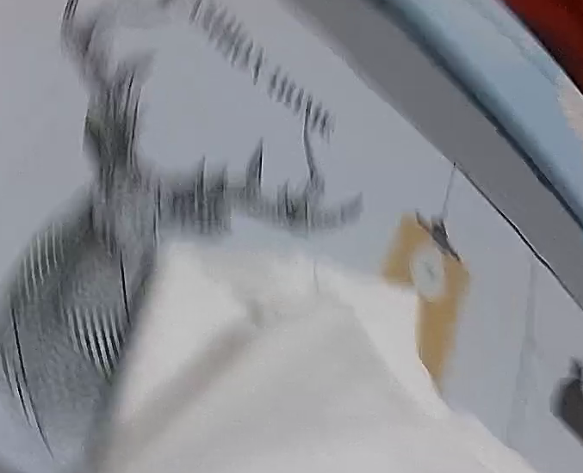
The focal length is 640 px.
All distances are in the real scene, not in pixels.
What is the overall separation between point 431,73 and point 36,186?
0.329 meters

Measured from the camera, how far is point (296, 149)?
0.337 metres

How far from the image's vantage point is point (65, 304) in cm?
22.3

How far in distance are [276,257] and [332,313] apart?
0.038 metres

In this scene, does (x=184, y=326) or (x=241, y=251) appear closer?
(x=184, y=326)

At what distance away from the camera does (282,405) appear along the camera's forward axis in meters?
0.262

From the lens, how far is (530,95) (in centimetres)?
53.5

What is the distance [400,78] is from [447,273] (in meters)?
0.150

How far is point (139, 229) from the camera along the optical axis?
257mm

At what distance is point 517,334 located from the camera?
1.308 ft

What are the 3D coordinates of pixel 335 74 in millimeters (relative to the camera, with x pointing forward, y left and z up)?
(391, -27, 103)

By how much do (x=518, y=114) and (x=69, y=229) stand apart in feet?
1.298

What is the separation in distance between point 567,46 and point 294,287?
1.661 ft

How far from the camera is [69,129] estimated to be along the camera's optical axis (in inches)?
10.11

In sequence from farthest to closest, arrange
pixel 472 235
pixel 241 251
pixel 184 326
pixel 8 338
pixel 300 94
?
pixel 472 235
pixel 300 94
pixel 241 251
pixel 184 326
pixel 8 338

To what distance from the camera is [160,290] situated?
0.250m

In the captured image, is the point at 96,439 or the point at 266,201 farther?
the point at 266,201

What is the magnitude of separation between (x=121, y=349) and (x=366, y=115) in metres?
0.227

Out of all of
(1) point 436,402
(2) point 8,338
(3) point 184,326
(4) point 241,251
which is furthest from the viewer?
(1) point 436,402

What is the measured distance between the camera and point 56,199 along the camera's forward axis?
0.786 feet

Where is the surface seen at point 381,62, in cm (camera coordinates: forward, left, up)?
(43.3, -6.2, 12.4)

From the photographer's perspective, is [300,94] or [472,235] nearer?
[300,94]

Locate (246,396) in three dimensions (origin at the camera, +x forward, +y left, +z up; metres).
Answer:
(0.252, 0.018, -0.064)
